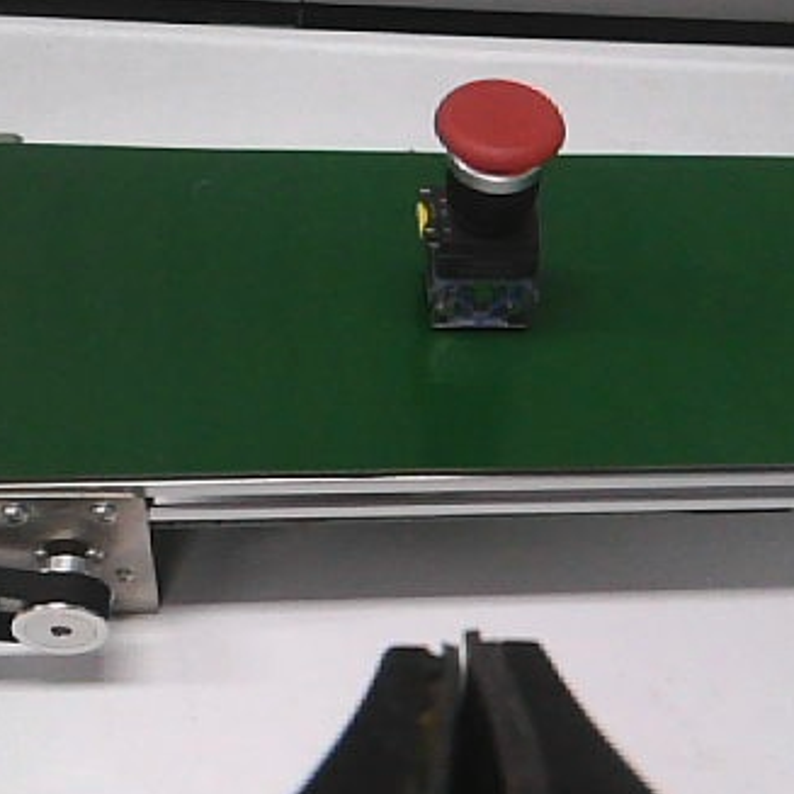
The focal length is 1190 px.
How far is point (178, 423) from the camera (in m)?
0.358
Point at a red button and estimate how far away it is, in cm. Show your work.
Pixel: (498, 127)
Edges: (435, 128), (564, 128)
Size in pixels = 564 − 435 = 129 px
Physical size ≈ 3.7 cm
Depth = focal length × physical size / size in pixels = 1190 × 3.7 / 129 = 34.1 cm
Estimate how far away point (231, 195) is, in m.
0.421
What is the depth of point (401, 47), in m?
0.599
